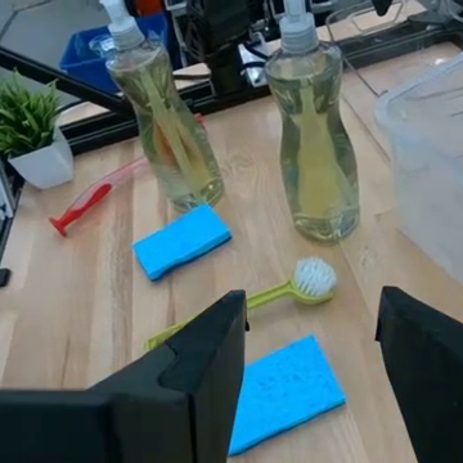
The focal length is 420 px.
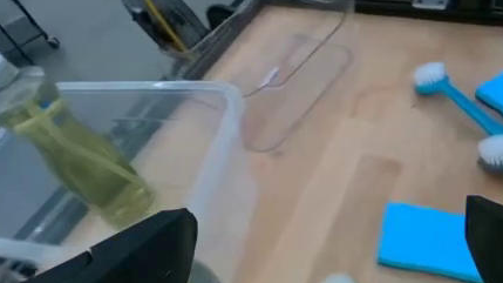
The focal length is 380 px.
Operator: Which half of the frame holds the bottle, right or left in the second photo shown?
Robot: Left.
